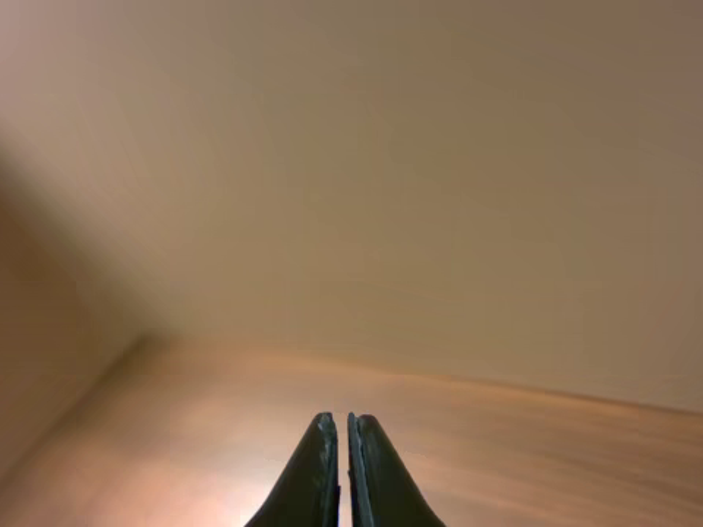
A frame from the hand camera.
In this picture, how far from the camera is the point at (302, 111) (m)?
approx. 0.527 meters
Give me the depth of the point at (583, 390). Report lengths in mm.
approx. 635 millimeters
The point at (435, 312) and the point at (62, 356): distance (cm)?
approx. 82.2 centimeters
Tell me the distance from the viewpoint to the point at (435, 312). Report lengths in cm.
approx. 65.8 centimeters
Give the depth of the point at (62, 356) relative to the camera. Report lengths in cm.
approx. 100.7 centimeters
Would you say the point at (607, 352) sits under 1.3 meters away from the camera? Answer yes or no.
yes
